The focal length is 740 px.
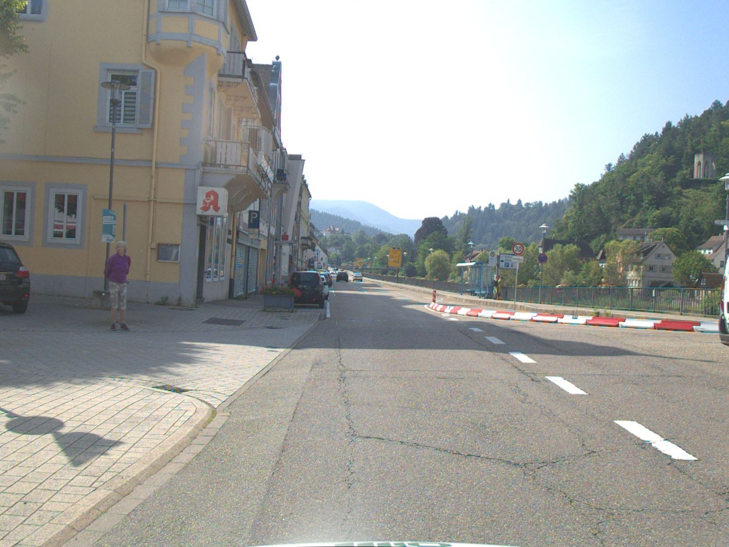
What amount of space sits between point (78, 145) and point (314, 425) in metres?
17.9

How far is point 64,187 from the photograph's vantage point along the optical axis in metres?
22.2

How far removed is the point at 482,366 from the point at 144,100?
14991 millimetres

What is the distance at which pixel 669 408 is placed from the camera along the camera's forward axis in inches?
326

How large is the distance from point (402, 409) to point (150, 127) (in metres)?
16.5

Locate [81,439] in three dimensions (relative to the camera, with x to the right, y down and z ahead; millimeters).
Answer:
(-2383, 1334, 6167)

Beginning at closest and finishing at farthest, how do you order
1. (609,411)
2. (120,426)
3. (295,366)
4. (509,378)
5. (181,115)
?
(120,426) < (609,411) < (509,378) < (295,366) < (181,115)

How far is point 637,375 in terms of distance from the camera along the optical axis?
1085 cm

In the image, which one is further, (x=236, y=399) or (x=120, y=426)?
(x=236, y=399)

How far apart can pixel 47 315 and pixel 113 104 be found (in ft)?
19.7

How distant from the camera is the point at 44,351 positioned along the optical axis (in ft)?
37.8

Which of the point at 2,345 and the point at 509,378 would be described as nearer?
the point at 509,378

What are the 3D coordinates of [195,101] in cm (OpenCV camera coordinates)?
(-508, -493, 2202)

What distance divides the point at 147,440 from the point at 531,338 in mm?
11207

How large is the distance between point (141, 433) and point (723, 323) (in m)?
10.0

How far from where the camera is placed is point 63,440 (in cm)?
611

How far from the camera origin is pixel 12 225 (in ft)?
79.4

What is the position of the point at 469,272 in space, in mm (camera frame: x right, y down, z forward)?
(8813, -91, 62123)

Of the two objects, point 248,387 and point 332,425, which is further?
point 248,387

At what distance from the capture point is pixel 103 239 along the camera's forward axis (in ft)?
63.9

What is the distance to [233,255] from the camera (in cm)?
3062

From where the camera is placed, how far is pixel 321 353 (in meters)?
12.8

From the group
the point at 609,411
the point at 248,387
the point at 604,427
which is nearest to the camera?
the point at 604,427
